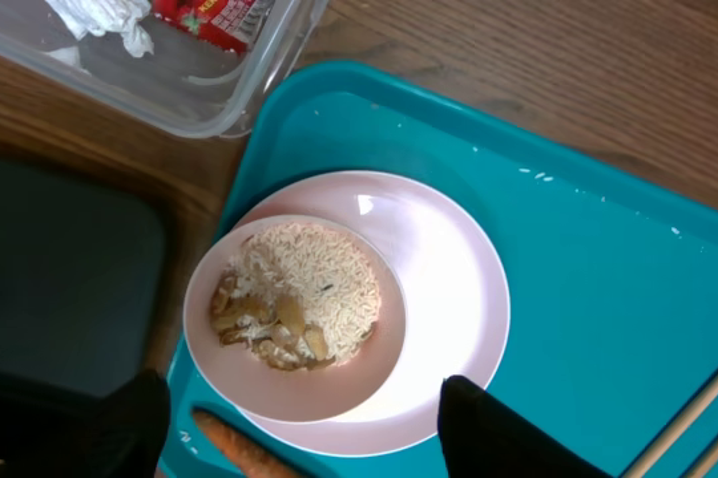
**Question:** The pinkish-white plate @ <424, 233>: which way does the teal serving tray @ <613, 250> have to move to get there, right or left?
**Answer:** left

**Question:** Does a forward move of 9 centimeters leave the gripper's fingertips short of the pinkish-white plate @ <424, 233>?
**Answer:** yes

